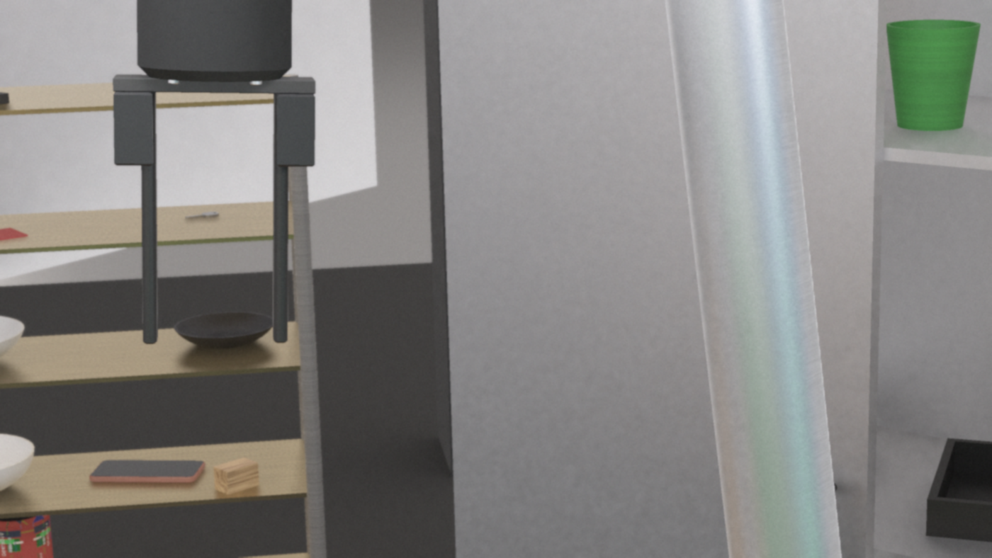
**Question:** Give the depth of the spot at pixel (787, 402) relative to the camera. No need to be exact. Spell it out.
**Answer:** sixty-eight centimetres

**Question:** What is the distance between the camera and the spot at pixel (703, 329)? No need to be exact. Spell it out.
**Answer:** sixty-nine centimetres

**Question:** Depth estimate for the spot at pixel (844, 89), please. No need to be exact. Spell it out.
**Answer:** one hundred thirty-six centimetres

